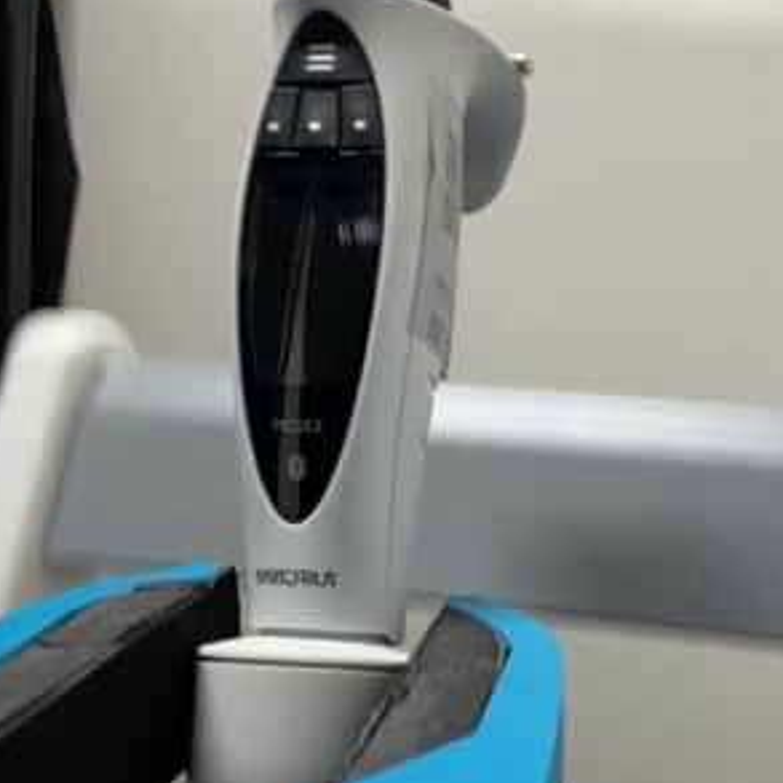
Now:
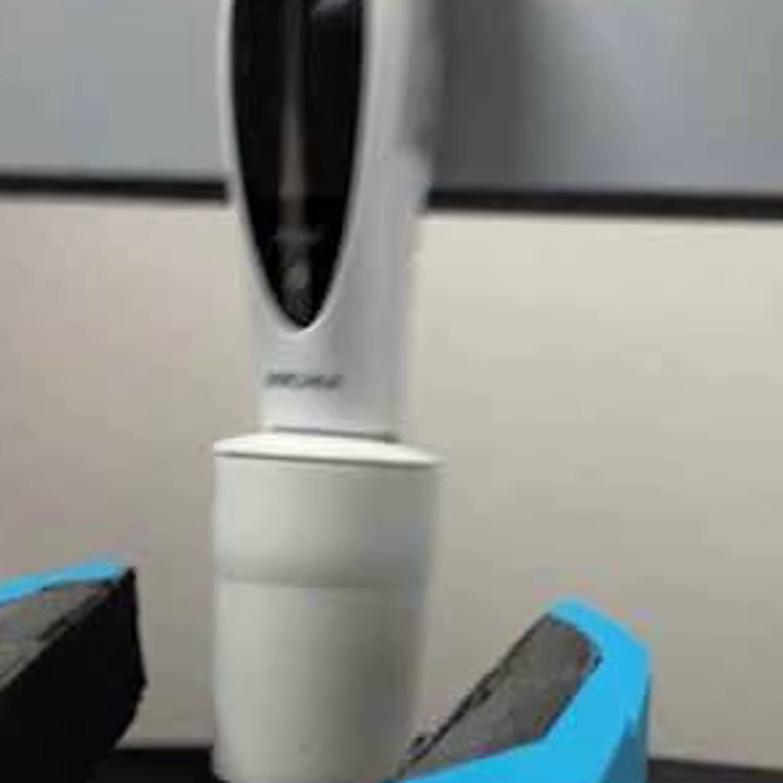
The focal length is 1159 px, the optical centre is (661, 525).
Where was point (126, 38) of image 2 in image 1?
hidden
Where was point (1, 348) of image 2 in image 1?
hidden
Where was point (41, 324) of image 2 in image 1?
hidden
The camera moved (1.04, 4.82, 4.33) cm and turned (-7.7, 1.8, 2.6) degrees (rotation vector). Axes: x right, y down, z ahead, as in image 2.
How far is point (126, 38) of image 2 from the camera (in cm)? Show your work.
Same point in image 1: hidden, so can't triangulate
Depth by eye ≈ 22.6 cm
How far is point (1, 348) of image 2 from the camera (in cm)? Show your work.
Same point in image 1: hidden, so can't triangulate
Depth by eye ≈ 97.8 cm
